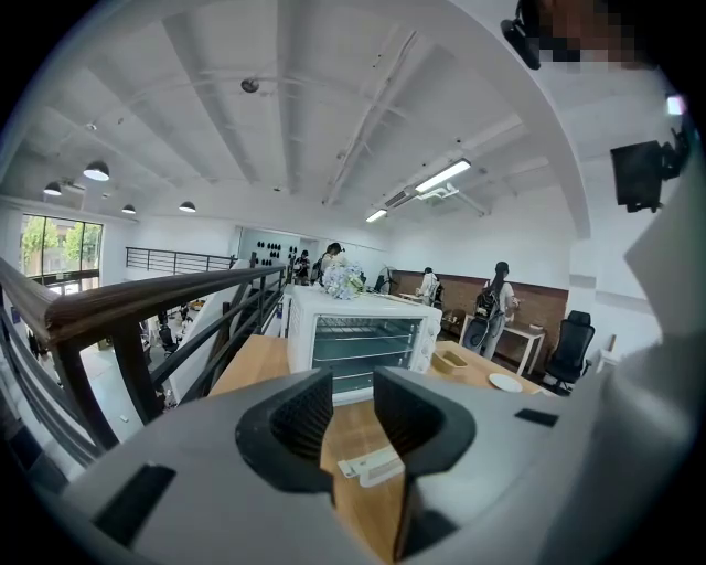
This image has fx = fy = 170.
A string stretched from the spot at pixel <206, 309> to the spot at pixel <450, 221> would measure 6.33 m.
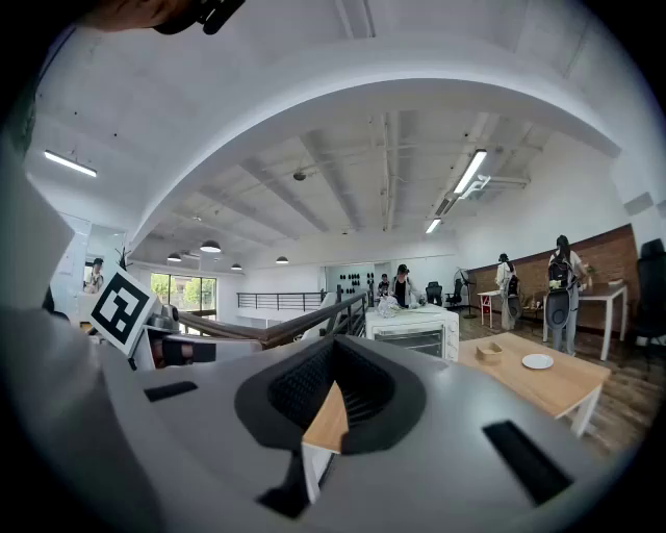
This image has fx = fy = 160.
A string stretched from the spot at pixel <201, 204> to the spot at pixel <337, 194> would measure 4.29 m.
